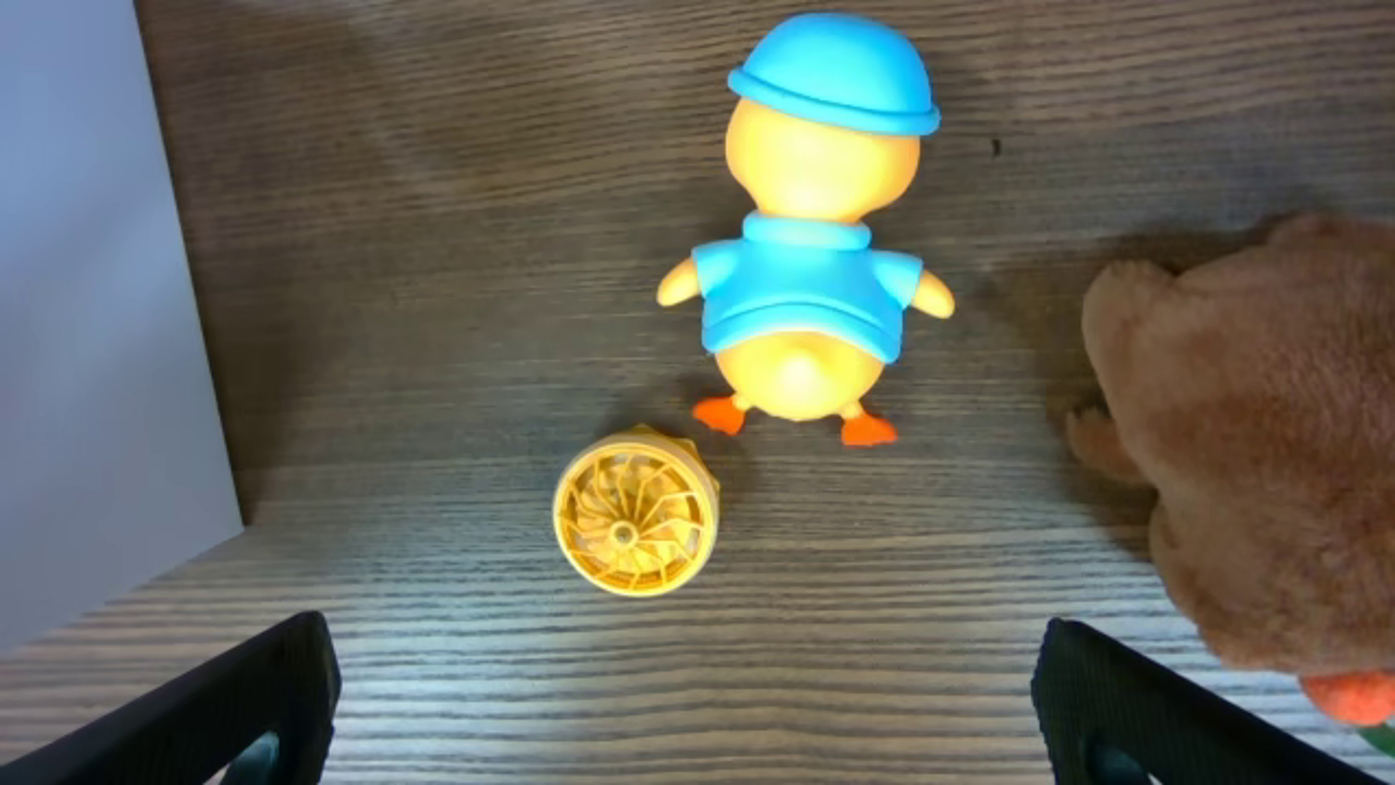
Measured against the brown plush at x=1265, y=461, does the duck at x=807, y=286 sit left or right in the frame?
Left
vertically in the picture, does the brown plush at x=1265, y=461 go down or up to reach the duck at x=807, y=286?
Up
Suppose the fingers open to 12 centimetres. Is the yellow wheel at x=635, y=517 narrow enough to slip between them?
Yes
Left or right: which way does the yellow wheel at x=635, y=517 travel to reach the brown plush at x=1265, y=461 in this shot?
Right
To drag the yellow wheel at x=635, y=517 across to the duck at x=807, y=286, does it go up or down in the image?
Up
